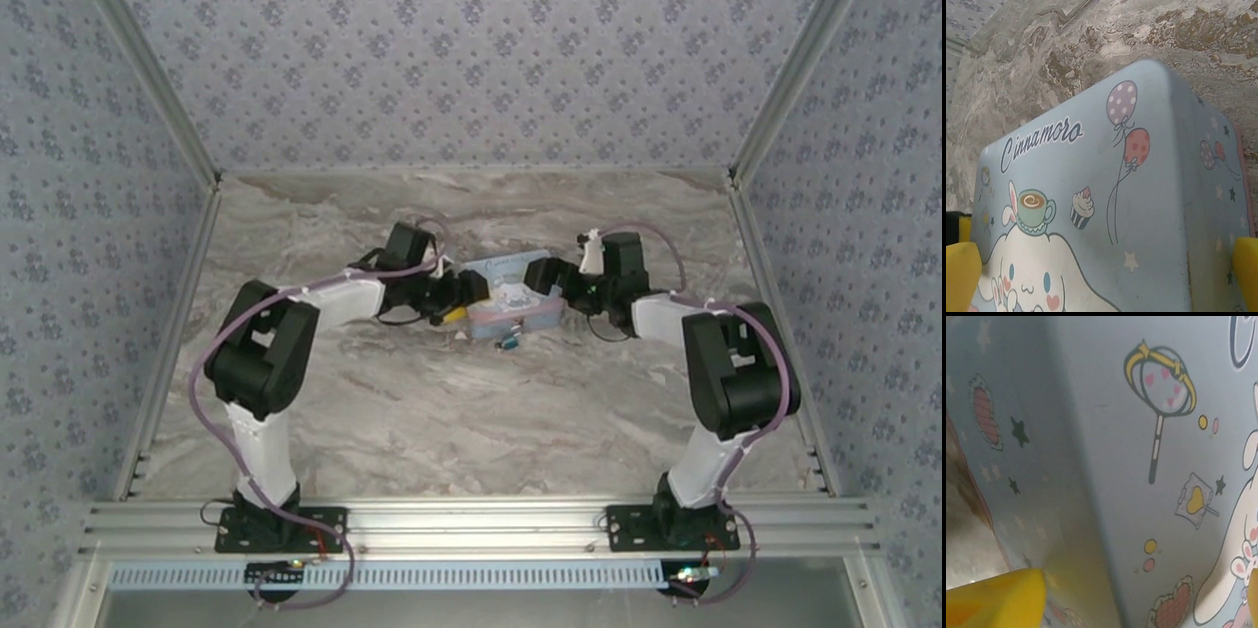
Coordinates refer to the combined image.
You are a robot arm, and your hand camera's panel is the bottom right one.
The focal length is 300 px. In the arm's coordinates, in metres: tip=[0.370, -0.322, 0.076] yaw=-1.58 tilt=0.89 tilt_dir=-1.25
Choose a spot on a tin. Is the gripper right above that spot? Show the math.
Tin: pixel (1123, 443)
Going straight down, the gripper lands at: (1146, 585)
Error right in the image ≈ -0.023 m
Error up in the image ≈ 0.047 m
Image right, in the arm's axes = (cos(yaw), sin(yaw)) = (cos(-1.58), sin(-1.58)) = (-0.009, -1.000)
Image up, in the arm's axes = (-sin(yaw), cos(yaw)) = (1.000, -0.009)
Move = error right × image right + error up × image up = -0.023 × (-0.009, -1.000) + 0.047 × (1.000, -0.009) = (0.047, 0.023) m
Target = tip + move = (0.370, -0.322) + (0.047, 0.023) = (0.417, -0.299) m
Length of the move = √(0.047² + 0.023²) = 0.052 m
Lined up (within 0.02 m)? 0.052 ≥ 0.02, so no
